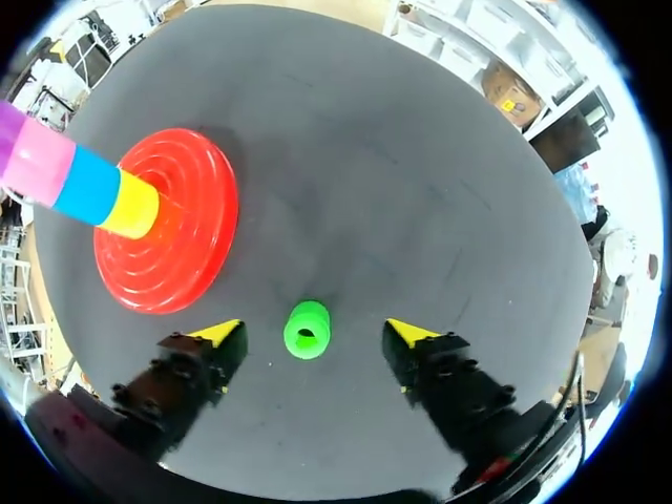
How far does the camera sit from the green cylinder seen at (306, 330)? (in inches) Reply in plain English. It's roughly 4.4 inches from the lens.
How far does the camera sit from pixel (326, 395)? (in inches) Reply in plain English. It's roughly 5.9 inches from the lens.
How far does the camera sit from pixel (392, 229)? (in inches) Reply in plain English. It's roughly 6.6 inches from the lens.
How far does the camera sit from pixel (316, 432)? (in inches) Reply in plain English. It's roughly 5.7 inches from the lens.
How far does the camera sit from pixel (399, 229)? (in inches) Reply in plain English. It's roughly 6.6 inches from the lens.
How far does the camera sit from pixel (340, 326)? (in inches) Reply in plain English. It's roughly 6.2 inches from the lens.
